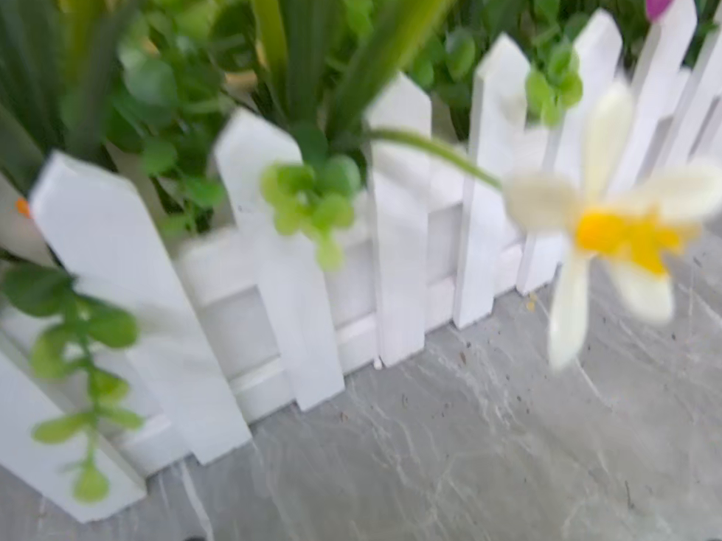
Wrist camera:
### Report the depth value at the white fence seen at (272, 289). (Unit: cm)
About 15.1 centimeters.

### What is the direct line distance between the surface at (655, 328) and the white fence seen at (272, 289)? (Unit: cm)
About 17.1 centimeters.

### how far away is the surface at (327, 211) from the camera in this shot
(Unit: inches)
About 4.2 inches.

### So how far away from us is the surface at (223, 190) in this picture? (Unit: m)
About 0.123 meters.

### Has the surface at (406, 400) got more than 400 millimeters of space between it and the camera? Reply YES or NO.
NO.

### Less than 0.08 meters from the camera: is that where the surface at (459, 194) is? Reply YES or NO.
NO.

